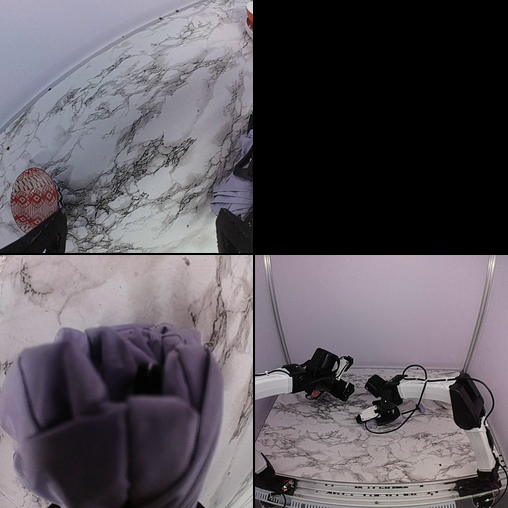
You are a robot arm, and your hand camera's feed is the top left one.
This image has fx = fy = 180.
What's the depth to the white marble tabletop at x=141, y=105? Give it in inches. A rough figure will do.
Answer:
Maybe 13 in.
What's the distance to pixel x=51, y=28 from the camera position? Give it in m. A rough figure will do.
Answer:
Close to 0.36 m.
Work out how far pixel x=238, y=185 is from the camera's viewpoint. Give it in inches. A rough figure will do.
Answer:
7 in, roughly.
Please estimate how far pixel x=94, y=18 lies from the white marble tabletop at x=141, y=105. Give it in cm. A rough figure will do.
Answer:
Around 27 cm, point to point.
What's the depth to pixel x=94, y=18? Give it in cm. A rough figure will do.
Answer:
39 cm.
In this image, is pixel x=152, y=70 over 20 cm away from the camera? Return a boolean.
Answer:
True
